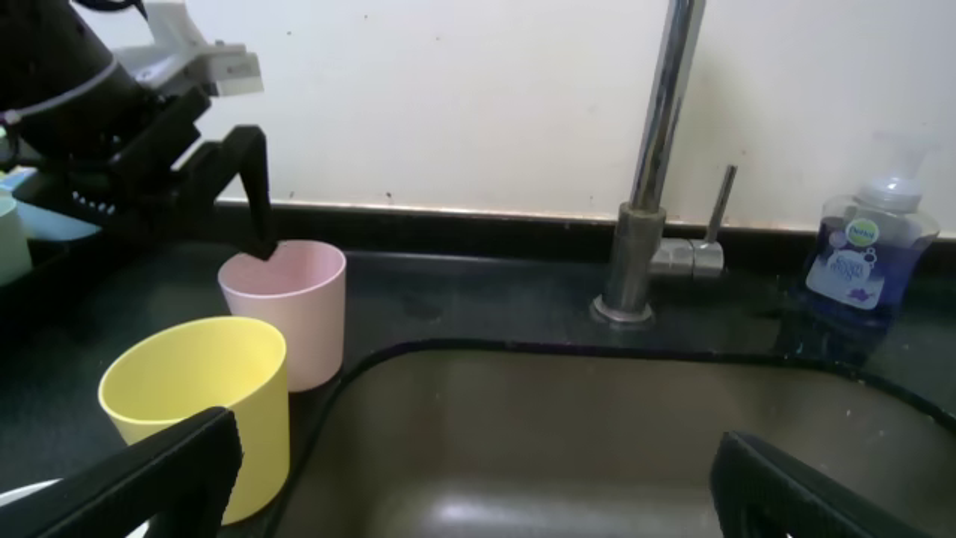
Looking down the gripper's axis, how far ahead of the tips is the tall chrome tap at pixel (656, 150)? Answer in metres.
0.284m
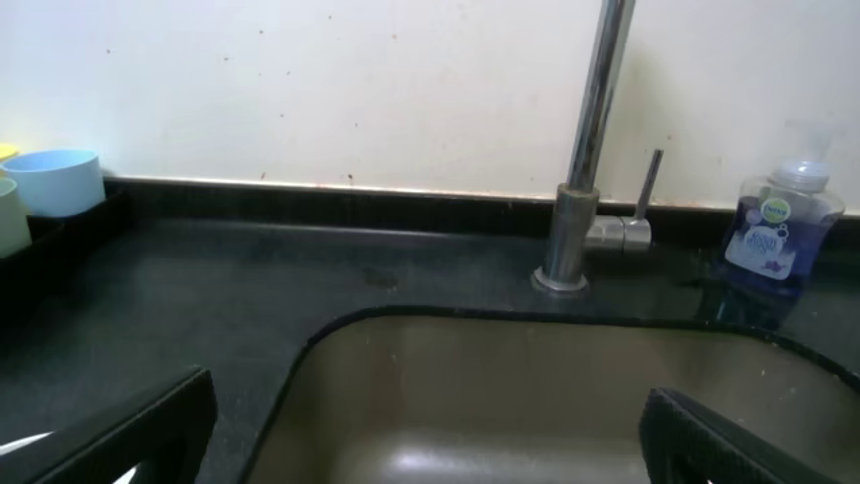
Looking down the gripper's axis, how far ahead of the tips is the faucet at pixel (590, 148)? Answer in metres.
0.281m
